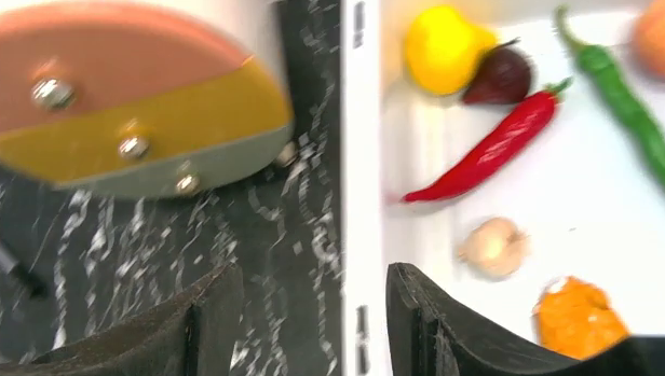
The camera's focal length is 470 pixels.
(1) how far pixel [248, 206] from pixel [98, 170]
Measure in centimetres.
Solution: 13.7 cm
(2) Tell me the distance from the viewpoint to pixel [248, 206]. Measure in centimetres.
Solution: 46.2 cm
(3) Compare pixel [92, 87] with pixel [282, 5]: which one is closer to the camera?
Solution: Pixel [92, 87]
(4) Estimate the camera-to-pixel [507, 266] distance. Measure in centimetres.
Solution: 35.1 cm
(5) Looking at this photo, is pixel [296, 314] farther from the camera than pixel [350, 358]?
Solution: Yes
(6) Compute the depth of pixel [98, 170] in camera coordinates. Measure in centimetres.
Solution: 38.8 cm
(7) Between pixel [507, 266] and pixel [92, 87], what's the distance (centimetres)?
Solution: 31.3 cm
